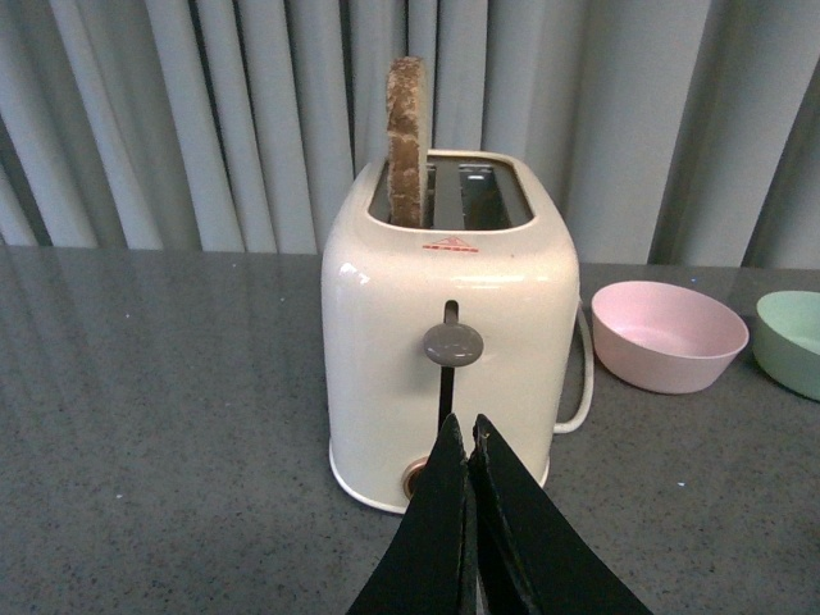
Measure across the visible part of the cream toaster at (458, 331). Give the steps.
Physical span ~ 11.3 cm
Opposite edges: (323, 331), (572, 331)
Apparent span = 572 - 323 = 249 px
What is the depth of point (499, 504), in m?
0.073
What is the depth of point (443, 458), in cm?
8.3
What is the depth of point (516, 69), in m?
0.480
